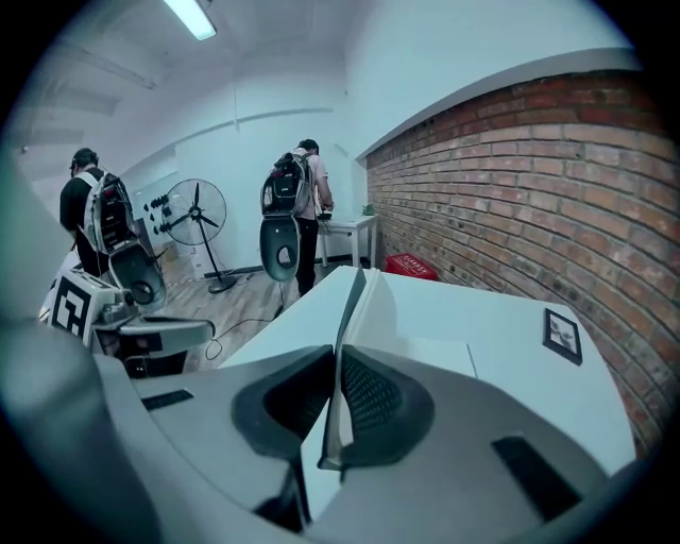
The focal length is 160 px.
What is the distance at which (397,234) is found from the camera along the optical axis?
133.7 cm

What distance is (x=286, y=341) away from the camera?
284 mm

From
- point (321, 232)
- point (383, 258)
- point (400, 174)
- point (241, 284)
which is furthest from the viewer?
point (241, 284)

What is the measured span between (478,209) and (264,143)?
7.494ft

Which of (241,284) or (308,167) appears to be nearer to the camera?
(308,167)

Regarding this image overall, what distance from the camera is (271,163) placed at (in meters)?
1.706

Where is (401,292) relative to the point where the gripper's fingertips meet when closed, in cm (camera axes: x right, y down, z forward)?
(16.4, 0.9, 29.0)

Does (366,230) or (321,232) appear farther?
(366,230)

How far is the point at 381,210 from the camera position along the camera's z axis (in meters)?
1.587

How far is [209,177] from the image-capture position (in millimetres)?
1637

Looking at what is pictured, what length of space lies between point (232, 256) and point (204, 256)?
0.546 metres

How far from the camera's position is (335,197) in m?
1.962

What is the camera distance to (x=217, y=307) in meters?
1.557

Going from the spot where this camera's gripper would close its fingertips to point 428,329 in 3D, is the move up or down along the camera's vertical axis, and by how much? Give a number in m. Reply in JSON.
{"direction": "down", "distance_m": 0.066}

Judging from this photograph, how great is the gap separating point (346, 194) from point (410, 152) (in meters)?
1.119

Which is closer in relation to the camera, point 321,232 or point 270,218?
point 270,218

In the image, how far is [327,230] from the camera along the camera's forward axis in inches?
55.26

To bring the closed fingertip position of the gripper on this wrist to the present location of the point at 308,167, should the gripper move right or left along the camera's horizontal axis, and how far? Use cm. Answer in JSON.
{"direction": "left", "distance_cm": 20.6}

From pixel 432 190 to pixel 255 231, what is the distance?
2079mm

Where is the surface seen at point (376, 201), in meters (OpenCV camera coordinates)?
(0.407, -0.753, 1.687)

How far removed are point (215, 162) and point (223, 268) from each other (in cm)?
153.1

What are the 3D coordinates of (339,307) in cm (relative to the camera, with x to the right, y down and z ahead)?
(-0.2, 9.0, 36.7)

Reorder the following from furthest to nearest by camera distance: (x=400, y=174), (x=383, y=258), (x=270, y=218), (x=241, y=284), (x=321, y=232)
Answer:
(x=241, y=284), (x=383, y=258), (x=321, y=232), (x=400, y=174), (x=270, y=218)

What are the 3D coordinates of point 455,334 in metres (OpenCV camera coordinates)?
(0.223, 0.127, 0.259)

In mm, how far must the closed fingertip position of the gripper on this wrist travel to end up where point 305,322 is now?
241

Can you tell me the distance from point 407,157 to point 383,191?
523 millimetres

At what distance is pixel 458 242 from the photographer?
0.709 meters
